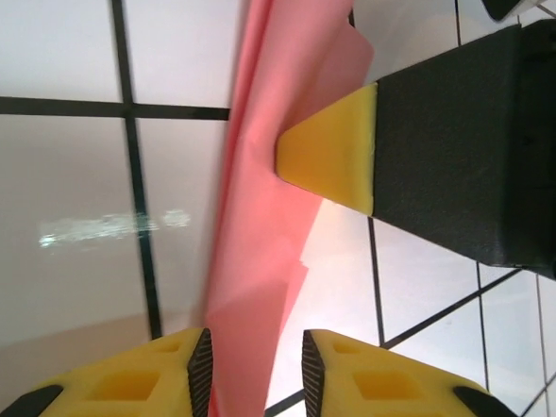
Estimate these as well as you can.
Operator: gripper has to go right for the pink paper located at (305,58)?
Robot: Yes
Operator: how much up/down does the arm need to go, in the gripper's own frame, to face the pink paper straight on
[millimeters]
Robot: Up by 61 mm
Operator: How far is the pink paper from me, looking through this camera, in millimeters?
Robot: 133 mm
